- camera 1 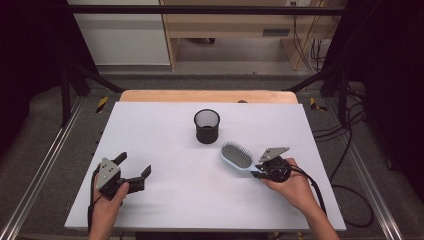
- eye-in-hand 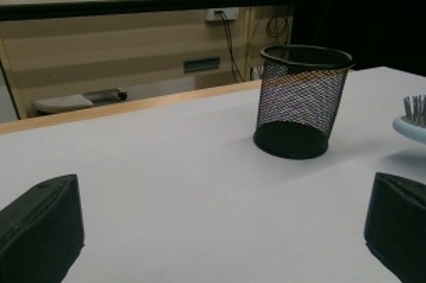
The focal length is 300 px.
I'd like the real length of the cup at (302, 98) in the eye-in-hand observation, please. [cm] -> 12.6
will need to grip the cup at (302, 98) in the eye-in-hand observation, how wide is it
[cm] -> 7.7
